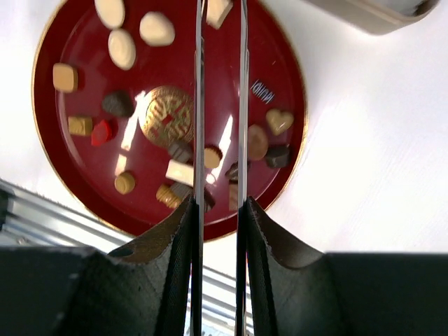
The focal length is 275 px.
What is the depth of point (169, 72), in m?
0.298
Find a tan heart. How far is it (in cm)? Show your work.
Pixel: (279, 121)
Opposite edges: (268, 125), (292, 113)
Apparent size = sqrt((292 - 268)**2 + (125 - 113)**2) = 27 px
Physical size ~ 2.7 cm
Depth = focal length * physical size / apparent size = 275 * 2.7 / 27 = 27.5 cm
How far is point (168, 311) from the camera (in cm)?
6.9
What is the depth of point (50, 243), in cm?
38.9
